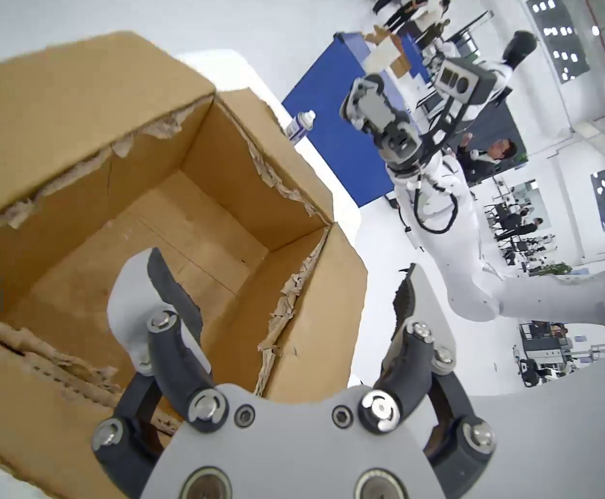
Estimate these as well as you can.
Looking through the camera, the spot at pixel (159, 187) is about 35.0cm away.
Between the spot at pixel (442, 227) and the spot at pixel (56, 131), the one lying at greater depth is the spot at pixel (442, 227).
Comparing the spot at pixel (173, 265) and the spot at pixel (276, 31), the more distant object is the spot at pixel (276, 31).
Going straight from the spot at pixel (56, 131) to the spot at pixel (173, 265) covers 21.1cm.
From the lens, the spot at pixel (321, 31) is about 295.6cm away.
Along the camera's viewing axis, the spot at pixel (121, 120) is 18.7cm out.
